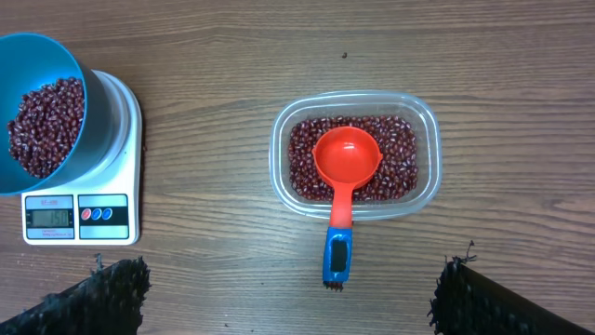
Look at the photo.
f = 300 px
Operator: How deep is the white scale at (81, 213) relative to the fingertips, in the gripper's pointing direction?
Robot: 23.9 centimeters
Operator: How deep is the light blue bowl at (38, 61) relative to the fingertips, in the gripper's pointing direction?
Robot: 29.0 centimeters
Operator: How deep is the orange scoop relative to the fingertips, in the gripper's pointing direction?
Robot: 22.1 centimeters
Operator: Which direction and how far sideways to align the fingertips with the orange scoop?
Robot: 5.2 centimeters to the right
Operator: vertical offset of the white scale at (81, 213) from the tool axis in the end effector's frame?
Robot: 13.6 centimeters down
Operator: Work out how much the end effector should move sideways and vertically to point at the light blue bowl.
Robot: 29.8 centimeters to the left, then 3.7 centimeters up
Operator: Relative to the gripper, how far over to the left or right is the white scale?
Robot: 26.7 centimeters to the left
